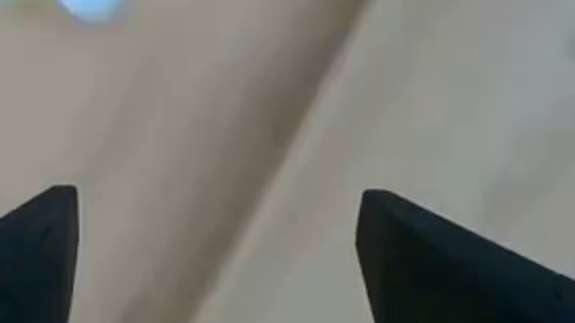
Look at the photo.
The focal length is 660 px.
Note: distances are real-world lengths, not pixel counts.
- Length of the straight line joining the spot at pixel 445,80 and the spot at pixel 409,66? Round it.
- 2 cm
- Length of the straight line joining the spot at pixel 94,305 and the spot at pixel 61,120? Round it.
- 10 cm
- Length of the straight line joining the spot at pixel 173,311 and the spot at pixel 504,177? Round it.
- 18 cm
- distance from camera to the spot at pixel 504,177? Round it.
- 35 cm
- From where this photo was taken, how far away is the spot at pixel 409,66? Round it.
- 33 cm
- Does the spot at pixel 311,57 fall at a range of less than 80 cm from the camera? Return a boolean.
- True
